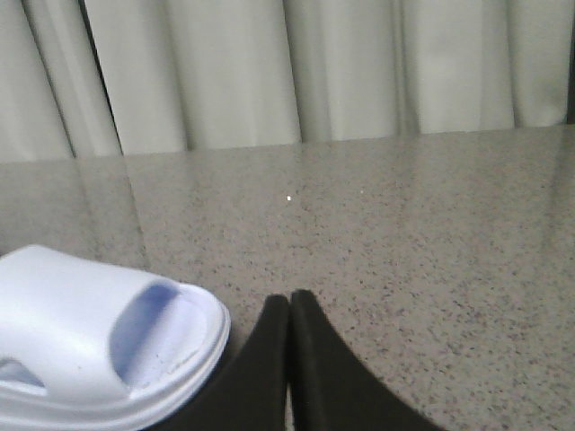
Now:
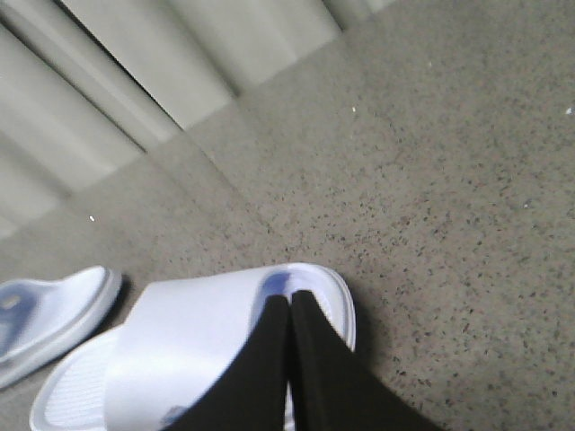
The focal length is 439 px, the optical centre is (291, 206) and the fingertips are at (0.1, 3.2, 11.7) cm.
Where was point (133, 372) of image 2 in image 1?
out of view
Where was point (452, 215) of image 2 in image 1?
[338, 301]
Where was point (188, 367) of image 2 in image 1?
[38, 327]
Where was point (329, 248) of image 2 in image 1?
[221, 292]
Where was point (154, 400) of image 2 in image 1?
out of view
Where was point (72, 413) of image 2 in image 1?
out of view
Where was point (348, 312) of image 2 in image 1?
[217, 345]
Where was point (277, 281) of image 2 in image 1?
[160, 296]
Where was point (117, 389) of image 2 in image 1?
out of view
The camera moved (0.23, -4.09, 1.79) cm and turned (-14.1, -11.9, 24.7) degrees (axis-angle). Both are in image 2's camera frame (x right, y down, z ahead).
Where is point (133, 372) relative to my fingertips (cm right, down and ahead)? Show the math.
In image 1: out of view, so can't triangulate
Depth by eye ≈ 22.4 cm
Right of the camera = (x - centre x) · depth / focal length = (133 - 291) · 22.4 / 439 = -8.1 cm
Down from the camera = (y - centre y) · depth / focal length = (372 - 206) · 22.4 / 439 = 8.5 cm
From the fingertips = (right, down, depth) - fingertips = (-8.1, 8.5, 22.4) - (0.1, 3.2, 11.7) = (-8.2, 5.3, 10.7) cm
Between the fingers? no
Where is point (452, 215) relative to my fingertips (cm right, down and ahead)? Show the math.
In image 1: (338, 301)
Lens distortion: small
With the camera's turn undone = (338, 301) rotated by (14.1, 11.9, -24.7) degrees = (444, 147)
Parallax in y = 147 - 215 = -68 px
Pixels from centre = 147 - 206 = -59 px
Depth = (focal length · move down - pixels from centre · move ahead) / parallax = (439 · (-4.09) - (-59) · 1.79) / (-68) = (-1795.51 - (-105.61)) / (-68) = -1689.9 / (-68) = 24.9 cm
Right of the camera = (x - centre x) · depth / focal length = (452 - 291) · 24.9 / 439 = 9.1 cm
Down from the camera = (y - centre y) · depth / focal length = (215 - 206) · 24.9 / 439 = 0.5 cm
From the fingertips = (right, down, depth) - fingertips = (9.1, 0.5, 24.9) - (0.1, 3.2, 11.7) = (9.0, -2.7, 13.2) cm
Between the fingers? no
